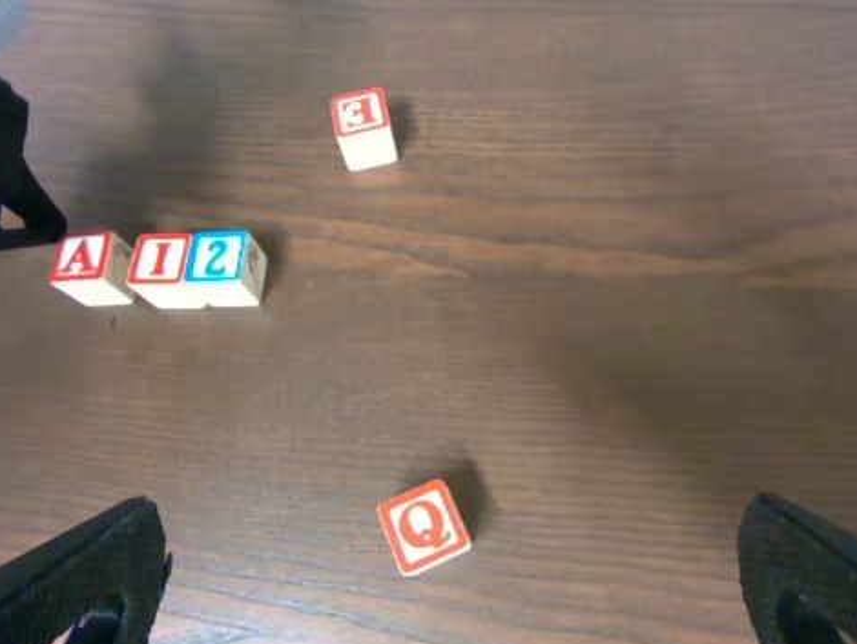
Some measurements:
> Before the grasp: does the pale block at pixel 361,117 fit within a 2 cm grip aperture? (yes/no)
no
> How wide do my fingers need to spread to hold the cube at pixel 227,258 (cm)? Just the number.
3.9
